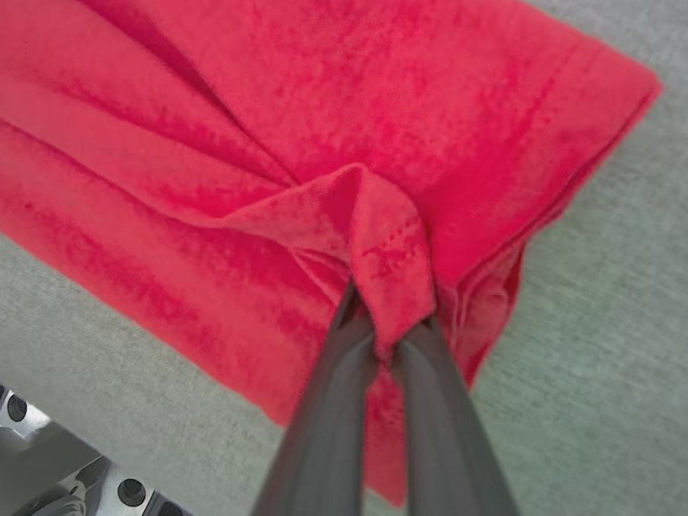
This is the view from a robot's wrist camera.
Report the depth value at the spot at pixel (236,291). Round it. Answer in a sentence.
The range from the camera to the spot at pixel (236,291) is 11cm.

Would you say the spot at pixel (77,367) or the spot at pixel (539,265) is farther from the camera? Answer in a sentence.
Given the spot at pixel (77,367) and the spot at pixel (539,265), the farther one from the lens is the spot at pixel (77,367).

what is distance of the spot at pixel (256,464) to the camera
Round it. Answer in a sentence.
The spot at pixel (256,464) lies at roughly 13cm from the camera.

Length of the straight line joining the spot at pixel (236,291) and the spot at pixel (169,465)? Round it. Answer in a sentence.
The spot at pixel (236,291) and the spot at pixel (169,465) are 7cm apart.

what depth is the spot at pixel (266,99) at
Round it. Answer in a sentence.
The range from the camera to the spot at pixel (266,99) is 10cm.

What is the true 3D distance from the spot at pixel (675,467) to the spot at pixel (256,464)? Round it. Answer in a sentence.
The vector from the spot at pixel (675,467) to the spot at pixel (256,464) has a length of 12cm.

